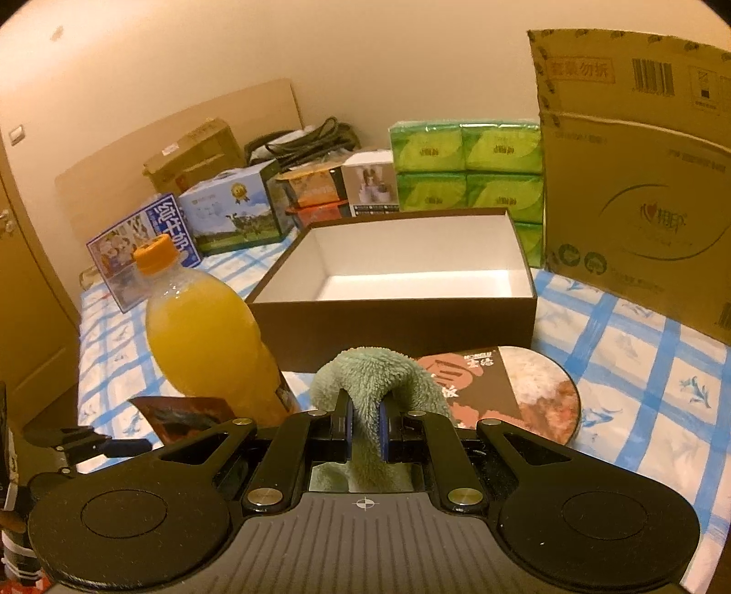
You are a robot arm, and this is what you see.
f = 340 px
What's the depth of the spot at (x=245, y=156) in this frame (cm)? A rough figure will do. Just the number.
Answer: 150
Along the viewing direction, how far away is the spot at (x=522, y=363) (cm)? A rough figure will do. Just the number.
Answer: 29
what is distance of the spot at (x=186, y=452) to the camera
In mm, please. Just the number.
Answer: 72
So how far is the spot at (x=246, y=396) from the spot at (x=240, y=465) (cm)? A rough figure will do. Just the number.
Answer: 19
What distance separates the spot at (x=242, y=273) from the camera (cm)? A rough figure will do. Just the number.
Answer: 76
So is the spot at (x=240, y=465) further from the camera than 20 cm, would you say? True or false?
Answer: False.
